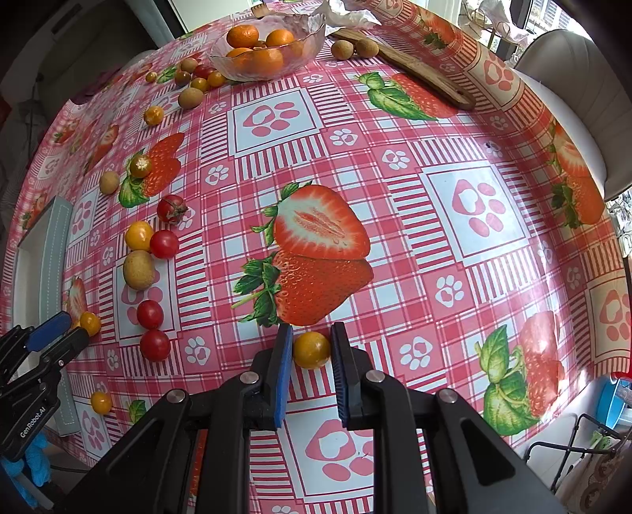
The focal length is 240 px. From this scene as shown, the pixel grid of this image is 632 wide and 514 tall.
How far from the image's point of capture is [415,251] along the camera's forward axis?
0.13 metres

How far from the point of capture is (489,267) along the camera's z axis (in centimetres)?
12.2

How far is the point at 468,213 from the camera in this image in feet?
0.43

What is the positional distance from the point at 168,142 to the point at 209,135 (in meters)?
0.06

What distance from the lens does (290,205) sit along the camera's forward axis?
14.8 centimetres

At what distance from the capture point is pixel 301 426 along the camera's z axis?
4.58 inches

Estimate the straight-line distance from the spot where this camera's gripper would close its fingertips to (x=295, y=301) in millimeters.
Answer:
21

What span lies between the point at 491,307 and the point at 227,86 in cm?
30.9

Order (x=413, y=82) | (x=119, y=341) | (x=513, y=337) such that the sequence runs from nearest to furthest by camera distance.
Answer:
(x=513, y=337), (x=119, y=341), (x=413, y=82)

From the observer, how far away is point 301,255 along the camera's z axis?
0.457 feet

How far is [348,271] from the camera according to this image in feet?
0.44

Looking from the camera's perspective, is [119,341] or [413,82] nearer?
[119,341]

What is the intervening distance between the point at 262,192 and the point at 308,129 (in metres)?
0.06

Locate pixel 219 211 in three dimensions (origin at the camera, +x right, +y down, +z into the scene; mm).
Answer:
(-61, -40, 155)

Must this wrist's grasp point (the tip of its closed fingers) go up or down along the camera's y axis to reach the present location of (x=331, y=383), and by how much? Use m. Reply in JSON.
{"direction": "down", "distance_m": 0.024}

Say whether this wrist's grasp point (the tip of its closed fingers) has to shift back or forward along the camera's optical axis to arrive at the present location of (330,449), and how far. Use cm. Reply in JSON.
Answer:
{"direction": "back", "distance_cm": 1.9}

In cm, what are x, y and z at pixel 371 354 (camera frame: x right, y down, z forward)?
(3.3, 4.5, 12.1)

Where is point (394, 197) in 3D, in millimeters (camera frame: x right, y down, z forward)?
(53, -45, 141)

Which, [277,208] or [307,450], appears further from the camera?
[277,208]

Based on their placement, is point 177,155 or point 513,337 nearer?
point 513,337

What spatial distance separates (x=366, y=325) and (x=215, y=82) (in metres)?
0.27

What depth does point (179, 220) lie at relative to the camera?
0.15 meters

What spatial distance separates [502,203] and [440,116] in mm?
90

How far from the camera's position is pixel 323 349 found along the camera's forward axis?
4.43 inches

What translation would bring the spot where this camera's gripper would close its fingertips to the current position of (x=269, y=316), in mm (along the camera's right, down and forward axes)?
(-24, -10, 5)

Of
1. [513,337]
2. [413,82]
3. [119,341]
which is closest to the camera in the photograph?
[513,337]

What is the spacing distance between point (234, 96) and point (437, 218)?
0.22m
